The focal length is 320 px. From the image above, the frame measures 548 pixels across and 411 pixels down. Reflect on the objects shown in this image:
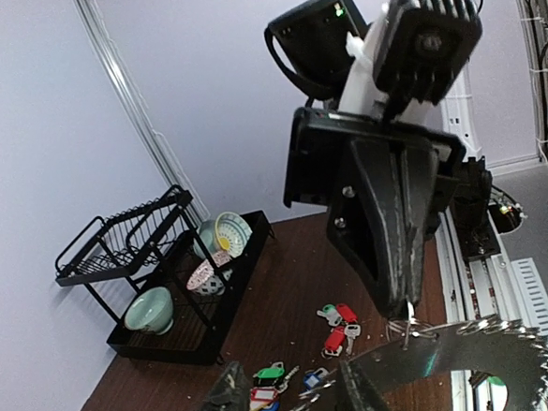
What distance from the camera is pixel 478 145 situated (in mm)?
427

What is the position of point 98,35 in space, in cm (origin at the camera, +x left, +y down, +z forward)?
(51.7, -49.8, 73.7)

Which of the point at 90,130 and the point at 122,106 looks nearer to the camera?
the point at 90,130

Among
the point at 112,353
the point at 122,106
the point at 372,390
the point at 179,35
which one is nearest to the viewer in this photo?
the point at 372,390

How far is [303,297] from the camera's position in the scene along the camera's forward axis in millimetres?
570

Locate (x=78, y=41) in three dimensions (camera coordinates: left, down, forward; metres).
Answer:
(0.560, -0.465, 0.699)

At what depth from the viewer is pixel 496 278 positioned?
0.399 meters

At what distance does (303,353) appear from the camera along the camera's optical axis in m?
0.457

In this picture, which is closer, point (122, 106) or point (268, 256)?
point (268, 256)

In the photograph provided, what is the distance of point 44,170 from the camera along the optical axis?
1.935 ft

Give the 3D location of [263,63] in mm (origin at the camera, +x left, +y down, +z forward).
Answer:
(27, -335, 692)

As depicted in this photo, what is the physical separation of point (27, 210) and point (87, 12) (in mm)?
597

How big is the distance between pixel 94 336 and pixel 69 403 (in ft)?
0.558

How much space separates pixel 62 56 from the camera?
2.131ft

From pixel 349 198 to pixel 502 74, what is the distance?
650 millimetres

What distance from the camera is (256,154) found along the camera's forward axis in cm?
83.9

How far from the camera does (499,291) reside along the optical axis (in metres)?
0.376

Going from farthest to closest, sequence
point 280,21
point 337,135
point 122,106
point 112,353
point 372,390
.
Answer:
point 122,106 > point 112,353 > point 280,21 > point 337,135 > point 372,390

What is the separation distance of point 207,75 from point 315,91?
0.623 m

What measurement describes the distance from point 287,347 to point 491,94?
2.196 ft

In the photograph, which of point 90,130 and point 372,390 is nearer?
point 372,390

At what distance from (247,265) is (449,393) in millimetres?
468

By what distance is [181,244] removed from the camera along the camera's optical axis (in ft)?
2.819
